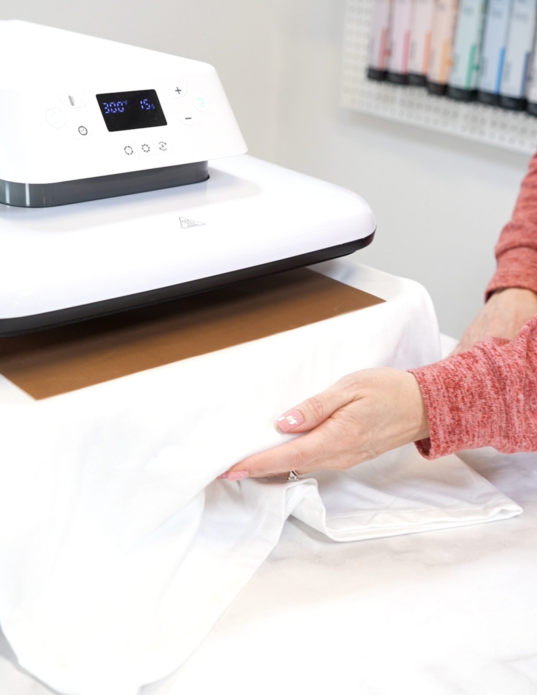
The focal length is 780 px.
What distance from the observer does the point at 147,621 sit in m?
0.60

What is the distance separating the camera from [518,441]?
753mm

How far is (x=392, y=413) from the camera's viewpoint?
725 mm

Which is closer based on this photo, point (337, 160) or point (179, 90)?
point (179, 90)

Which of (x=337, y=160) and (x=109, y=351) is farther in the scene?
(x=337, y=160)

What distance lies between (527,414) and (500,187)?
51.2 inches

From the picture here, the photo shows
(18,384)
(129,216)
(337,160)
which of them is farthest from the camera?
(337,160)

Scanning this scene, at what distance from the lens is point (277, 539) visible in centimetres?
69

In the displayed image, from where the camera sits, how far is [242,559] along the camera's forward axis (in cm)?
68

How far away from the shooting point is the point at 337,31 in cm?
224

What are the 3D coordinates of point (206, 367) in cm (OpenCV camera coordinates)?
(-5, 2, 65)

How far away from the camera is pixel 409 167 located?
2139 mm

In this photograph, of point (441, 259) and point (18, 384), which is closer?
point (18, 384)

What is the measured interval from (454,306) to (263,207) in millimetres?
1445

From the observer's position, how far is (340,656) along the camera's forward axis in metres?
0.60

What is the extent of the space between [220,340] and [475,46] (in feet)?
4.45

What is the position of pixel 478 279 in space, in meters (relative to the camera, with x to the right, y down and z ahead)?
(0.55, -0.18, 2.03)

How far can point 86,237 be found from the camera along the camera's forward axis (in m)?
0.65

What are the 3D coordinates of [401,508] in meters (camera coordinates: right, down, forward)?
(0.13, 0.16, 0.76)

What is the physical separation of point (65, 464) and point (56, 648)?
135 millimetres

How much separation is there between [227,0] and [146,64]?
5.13ft

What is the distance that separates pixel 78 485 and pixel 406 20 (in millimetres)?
1637

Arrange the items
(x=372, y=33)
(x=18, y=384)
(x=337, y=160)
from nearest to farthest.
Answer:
(x=18, y=384), (x=372, y=33), (x=337, y=160)
